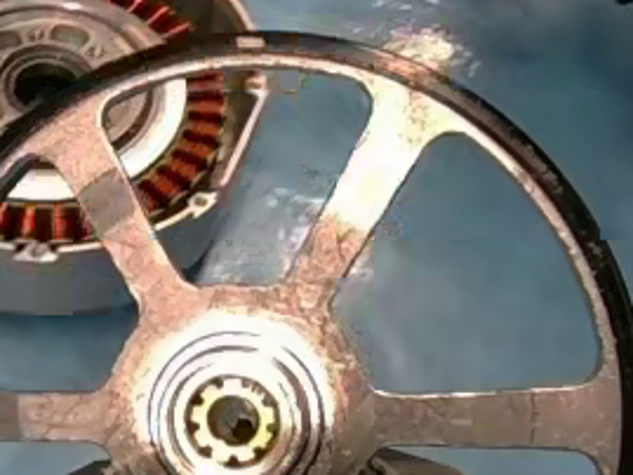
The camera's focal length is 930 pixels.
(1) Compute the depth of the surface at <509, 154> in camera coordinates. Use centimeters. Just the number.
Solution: 10.6
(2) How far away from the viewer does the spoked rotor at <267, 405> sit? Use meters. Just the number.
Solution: 0.096
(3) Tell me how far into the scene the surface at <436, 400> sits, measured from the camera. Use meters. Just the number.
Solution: 0.100
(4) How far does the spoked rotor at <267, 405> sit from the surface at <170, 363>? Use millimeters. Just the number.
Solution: 11
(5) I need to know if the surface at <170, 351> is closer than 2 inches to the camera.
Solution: No.
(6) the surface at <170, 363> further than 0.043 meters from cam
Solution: Yes.
